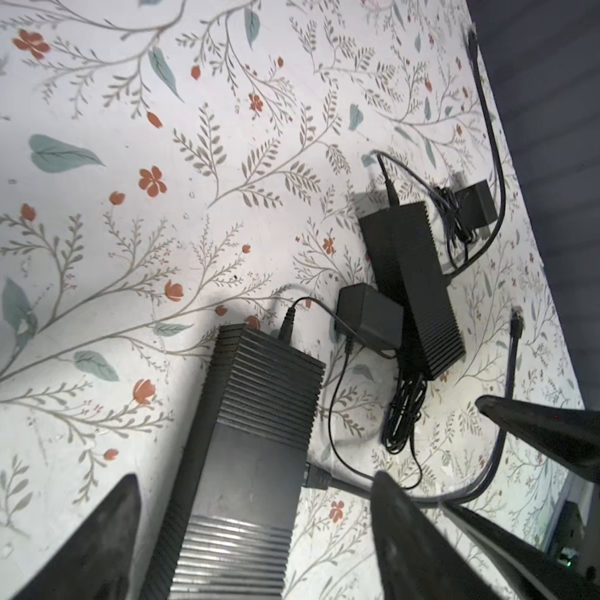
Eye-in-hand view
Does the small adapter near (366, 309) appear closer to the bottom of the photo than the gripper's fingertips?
No.
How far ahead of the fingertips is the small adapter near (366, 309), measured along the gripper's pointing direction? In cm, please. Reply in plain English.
The fingertips would come level with the small adapter near (366, 309) after a forward move of 15.4 centimeters.
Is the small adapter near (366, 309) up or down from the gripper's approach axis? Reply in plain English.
In the gripper's frame, the vertical direction toward the small adapter near (366, 309) is down.
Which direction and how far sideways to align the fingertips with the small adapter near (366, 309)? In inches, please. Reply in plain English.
For the fingers to line up with the small adapter near (366, 309), the hand should shift 3.3 inches right.
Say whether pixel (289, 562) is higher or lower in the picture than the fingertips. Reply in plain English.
In the picture, pixel (289, 562) appears lower than the fingertips.
